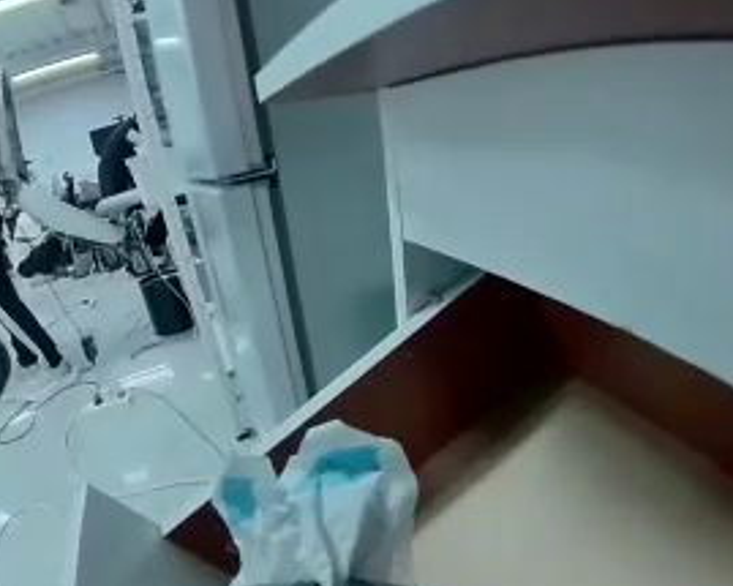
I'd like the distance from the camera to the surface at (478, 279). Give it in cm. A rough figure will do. 24 centimetres.
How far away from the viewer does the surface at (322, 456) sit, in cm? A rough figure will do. 11 centimetres.
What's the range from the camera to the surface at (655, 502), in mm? 180 millimetres.
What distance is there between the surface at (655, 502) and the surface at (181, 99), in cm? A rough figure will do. 52 centimetres.
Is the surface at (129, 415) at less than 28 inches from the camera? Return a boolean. False
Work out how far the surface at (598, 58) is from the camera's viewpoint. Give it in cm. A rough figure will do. 10 centimetres.
